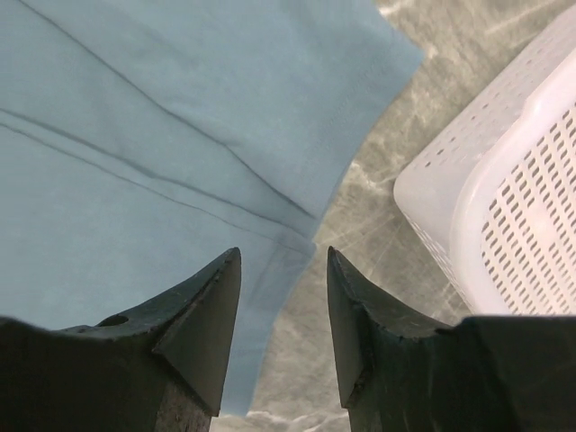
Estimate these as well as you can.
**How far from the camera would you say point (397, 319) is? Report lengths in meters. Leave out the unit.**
0.08

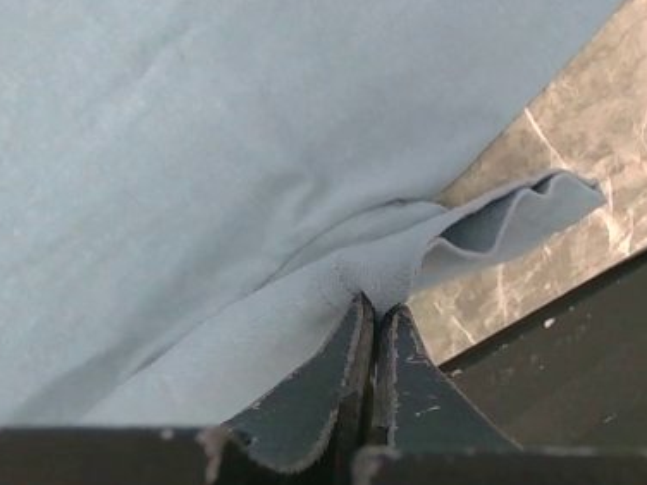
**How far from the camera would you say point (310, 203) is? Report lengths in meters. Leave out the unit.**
0.30

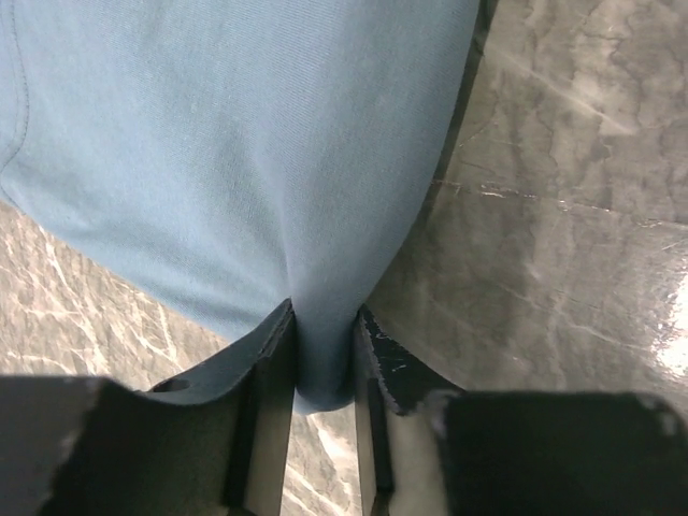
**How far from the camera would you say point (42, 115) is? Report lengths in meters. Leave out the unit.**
0.22

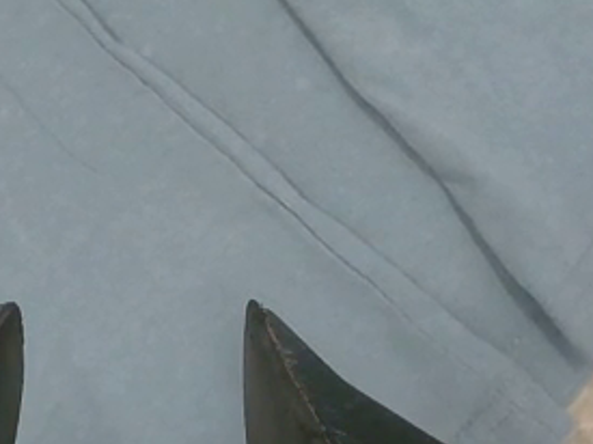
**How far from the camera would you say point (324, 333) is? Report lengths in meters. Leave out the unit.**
0.26

